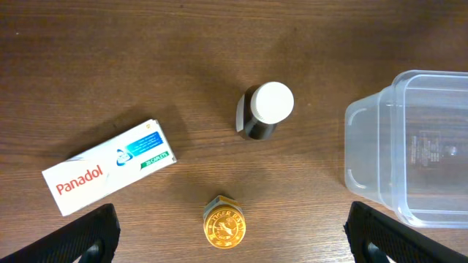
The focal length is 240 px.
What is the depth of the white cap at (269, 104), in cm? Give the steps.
Real size: about 3.2 cm
Edge pixels: (256, 118), (287, 87)
Size in pixels = sqrt((287 - 256)^2 + (118 - 87)^2) = 44 px
Depth = focal length * real size / size in pixels = 240 * 3.2 / 44 = 17.5 cm
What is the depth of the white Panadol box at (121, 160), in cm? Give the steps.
Real size: about 12.2 cm
Edge pixels: (53, 194), (165, 139)
Size in pixels = sqrt((165 - 53)^2 + (194 - 139)^2) = 125 px
Depth = focal length * real size / size in pixels = 240 * 12.2 / 125 = 23.4 cm
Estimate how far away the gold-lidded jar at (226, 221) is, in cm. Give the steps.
Real size: about 3.8 cm
Edge pixels: (204, 223), (244, 220)
Size in pixels = sqrt((244 - 204)^2 + (223 - 220)^2) = 40 px
Depth = focal length * real size / size in pixels = 240 * 3.8 / 40 = 22.8 cm
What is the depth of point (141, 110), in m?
0.275
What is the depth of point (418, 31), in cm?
32.0
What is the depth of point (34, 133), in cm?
26.1
